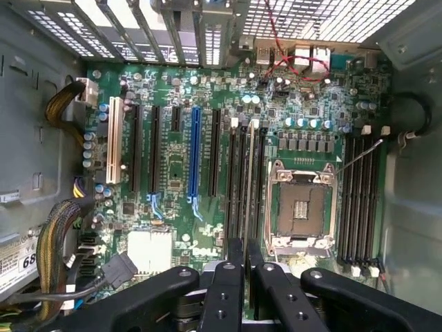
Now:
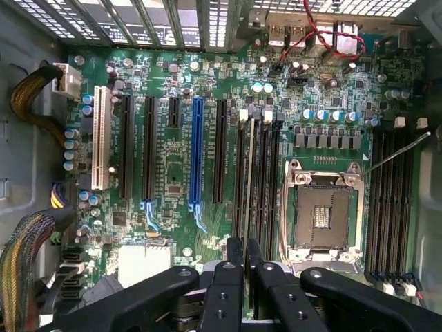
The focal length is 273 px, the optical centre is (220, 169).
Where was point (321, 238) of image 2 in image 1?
[300, 227]
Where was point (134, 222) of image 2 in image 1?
[141, 211]
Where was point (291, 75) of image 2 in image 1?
[276, 88]
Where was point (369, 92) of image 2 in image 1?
[342, 103]
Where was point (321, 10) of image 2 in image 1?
[298, 37]
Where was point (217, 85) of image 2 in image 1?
[212, 96]
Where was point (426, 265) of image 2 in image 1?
[389, 251]
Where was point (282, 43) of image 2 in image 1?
[267, 62]
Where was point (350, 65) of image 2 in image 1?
[325, 81]
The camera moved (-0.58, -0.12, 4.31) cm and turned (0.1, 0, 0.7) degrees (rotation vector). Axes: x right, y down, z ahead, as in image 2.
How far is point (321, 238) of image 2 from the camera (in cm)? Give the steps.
In image 1: (300, 227)
Lens distortion: small
With the camera's turn undone = (300, 227) rotated by (-0.1, 0, -0.7) degrees = (301, 227)
Shift in x = 301 − 321 = -20 px
Pixels from centre = 301 − 220 = 81 px
Depth = (focal length × move right − pixels from centre × move ahead) ÷ shift = (273 × (-0.58) − 81 × 4.31) ÷ (-20) = (-158.34 − 349.11) ÷ (-20) = -507.45 ÷ (-20) = 25.4 cm
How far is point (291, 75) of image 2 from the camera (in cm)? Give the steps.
In image 1: (276, 88)
Lens distortion: small
With the camera's turn undone = (276, 88) rotated by (-0.1, 0, -0.7) degrees = (275, 88)
Shift in x = 275 − 291 = -16 px
Pixels from centre = 275 − 220 = 55 px
Depth = (focal length × move right − pixels from centre × move ahead) ÷ shift = (273 × (-0.58) − 55 × 4.31) ÷ (-16) = (-158.34 − 237.05) ÷ (-16) = -395.39 ÷ (-16) = 24.7 cm
